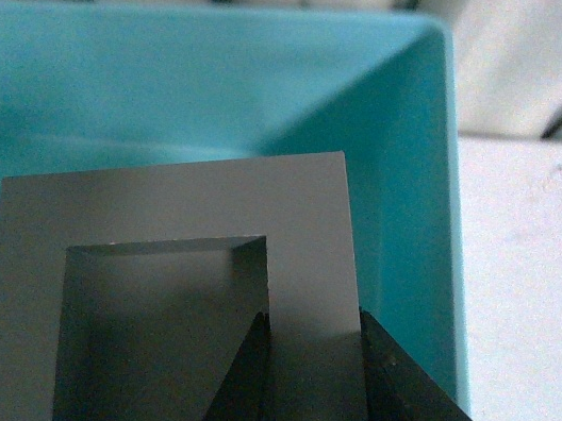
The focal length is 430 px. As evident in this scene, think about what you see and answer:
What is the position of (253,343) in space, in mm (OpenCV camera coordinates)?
(-5, 27, 84)

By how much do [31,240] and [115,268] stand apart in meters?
0.021

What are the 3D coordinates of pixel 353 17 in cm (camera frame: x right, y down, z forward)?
(2.9, -7.8, 17.5)

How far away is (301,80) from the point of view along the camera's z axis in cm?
20.2

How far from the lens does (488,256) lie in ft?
0.822

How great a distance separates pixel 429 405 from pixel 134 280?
0.076 metres

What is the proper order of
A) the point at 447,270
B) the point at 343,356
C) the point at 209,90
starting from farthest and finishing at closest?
the point at 209,90 → the point at 447,270 → the point at 343,356

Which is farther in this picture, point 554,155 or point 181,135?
point 554,155

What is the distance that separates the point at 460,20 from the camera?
0.180m

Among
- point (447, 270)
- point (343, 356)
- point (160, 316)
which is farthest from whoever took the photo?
point (447, 270)

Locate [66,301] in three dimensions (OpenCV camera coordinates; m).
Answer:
(-0.051, 0.021, 0.096)

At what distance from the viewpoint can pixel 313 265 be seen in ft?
0.303

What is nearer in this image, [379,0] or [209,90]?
[379,0]

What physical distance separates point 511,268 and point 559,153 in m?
0.089

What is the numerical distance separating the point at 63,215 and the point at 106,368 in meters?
0.040

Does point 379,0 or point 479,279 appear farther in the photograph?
point 479,279

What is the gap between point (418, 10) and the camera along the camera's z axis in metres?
0.189

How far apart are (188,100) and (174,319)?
0.147 m

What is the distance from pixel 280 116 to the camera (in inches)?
8.90

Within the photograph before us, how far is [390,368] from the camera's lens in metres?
0.077

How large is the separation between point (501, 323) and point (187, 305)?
195mm

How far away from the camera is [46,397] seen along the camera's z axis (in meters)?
0.089

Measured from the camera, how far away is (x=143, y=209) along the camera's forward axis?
0.099 metres
